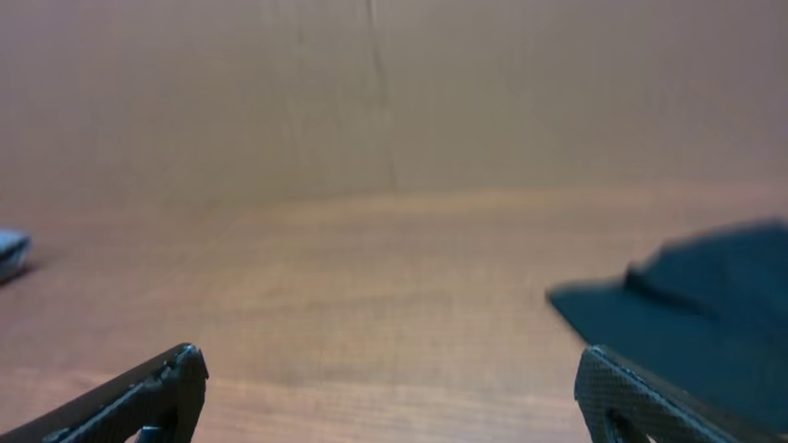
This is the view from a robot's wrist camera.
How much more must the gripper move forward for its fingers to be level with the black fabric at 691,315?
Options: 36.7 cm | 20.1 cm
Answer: 20.1 cm
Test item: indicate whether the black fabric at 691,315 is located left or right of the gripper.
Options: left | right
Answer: right
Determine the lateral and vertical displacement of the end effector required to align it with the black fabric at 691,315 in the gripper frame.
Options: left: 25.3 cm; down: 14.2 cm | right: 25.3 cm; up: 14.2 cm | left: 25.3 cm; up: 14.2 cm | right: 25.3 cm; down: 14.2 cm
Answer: right: 25.3 cm; down: 14.2 cm
